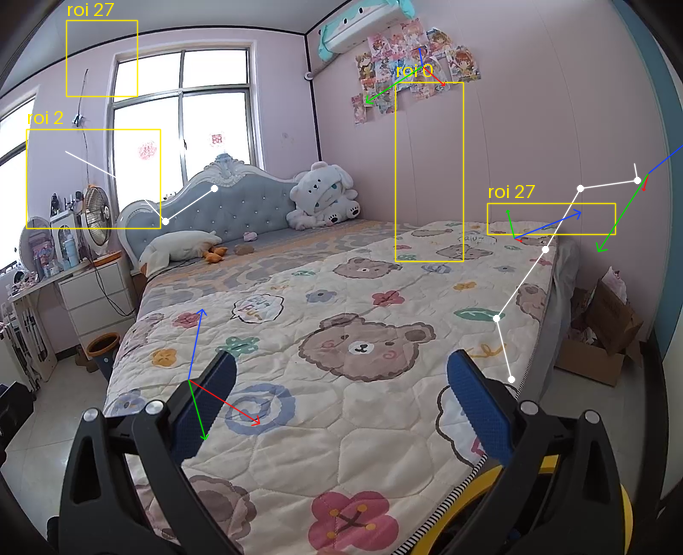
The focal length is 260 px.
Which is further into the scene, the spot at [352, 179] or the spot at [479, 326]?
The spot at [352, 179].
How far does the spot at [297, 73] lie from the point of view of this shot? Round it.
2.2 meters.
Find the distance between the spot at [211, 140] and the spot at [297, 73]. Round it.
1.2 meters.
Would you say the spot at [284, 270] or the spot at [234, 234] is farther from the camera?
The spot at [234, 234].
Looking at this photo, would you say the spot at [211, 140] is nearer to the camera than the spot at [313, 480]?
No.
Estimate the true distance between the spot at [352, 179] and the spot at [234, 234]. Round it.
1.1 meters.
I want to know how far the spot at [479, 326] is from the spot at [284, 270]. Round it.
0.8 meters.
